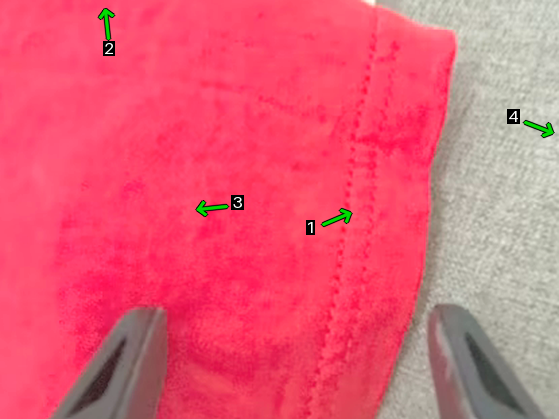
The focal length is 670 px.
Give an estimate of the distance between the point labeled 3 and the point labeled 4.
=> 73 mm
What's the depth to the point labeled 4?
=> 134 mm
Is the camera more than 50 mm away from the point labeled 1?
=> Yes
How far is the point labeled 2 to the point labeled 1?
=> 62 mm
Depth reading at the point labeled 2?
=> 136 mm
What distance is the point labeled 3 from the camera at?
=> 118 mm
